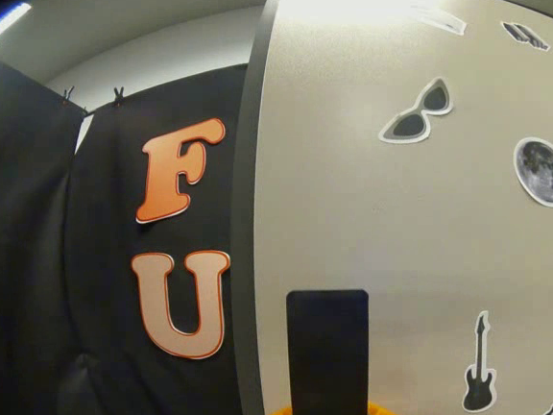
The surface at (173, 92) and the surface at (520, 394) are 115.8cm apart.
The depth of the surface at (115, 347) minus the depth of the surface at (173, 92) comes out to -24.6cm.
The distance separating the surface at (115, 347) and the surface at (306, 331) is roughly 87.6cm.
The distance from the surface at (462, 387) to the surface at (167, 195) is 81.1cm.
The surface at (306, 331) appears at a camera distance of 10.3cm.
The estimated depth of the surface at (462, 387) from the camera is 11.4cm.
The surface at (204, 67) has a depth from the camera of 104.0cm.
